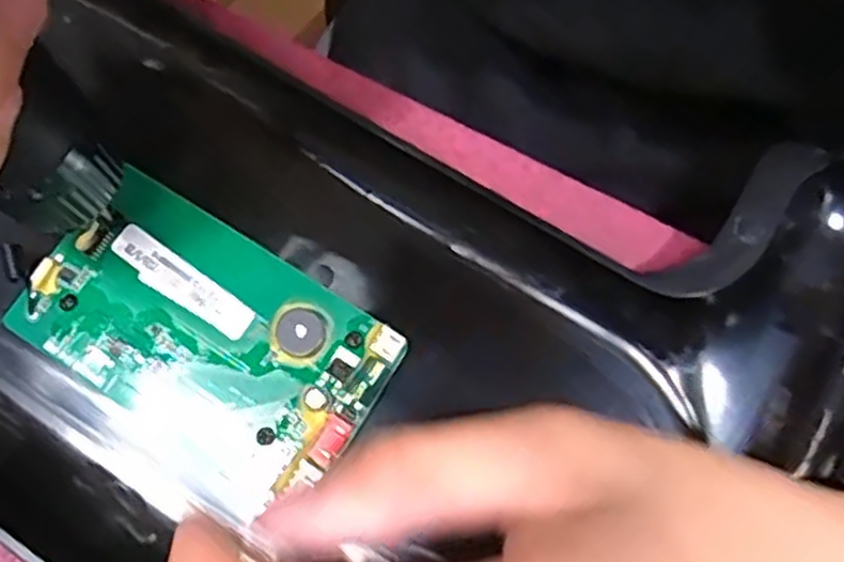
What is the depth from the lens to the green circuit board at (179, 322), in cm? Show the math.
Edge pixels: (49, 252), (343, 450)
Real span across the line of sight ≈ 10.4 cm
Apparent span = √((343 - 49)² + (450 - 252)²) = 354 px
Focal length ≈ 790 px
Depth = focal length × real span / apparent span = 790 × 10.4 / 354 = 23.2 cm
